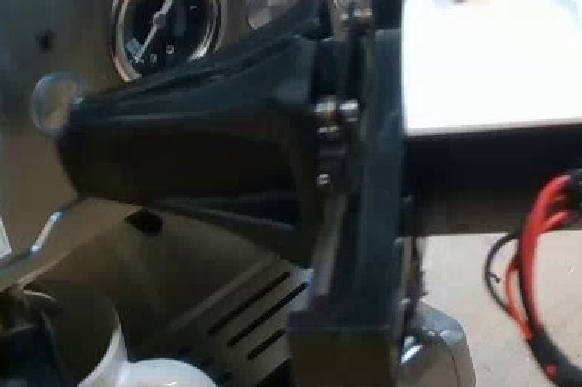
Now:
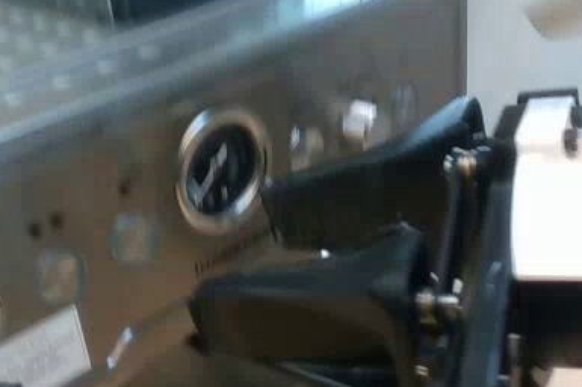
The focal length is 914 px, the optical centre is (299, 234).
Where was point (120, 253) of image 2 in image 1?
[42, 120]
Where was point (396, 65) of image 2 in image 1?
out of view
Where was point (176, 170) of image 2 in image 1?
[109, 21]
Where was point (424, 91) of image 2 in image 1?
out of view
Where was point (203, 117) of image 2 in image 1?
out of view
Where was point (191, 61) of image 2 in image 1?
out of view
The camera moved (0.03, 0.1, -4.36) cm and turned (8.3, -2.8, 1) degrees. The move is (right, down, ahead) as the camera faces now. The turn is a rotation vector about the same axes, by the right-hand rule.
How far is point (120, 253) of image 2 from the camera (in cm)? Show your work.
Same point in image 1: (42, 120)
Lens distortion: small
With the camera's turn undone = (42, 120) rotated by (-8.3, 2.8, -1) degrees = (91, 258)
Shift in x = 91 − 120 = -29 px
Pixels from centre = 91 − 299 = -208 px
Depth = (focal length × move right − pixels from centre × move ahead) ÷ shift = (914 × 0.03 − (-208) × (-4.36)) ÷ (-29) = (27.42 − 906.88) ÷ (-29) = -879.46 ÷ (-29) = 30.3 cm
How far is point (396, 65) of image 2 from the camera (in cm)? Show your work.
Same point in image 1: out of view, so can't triangulate
Depth by eye ≈ 39.0 cm
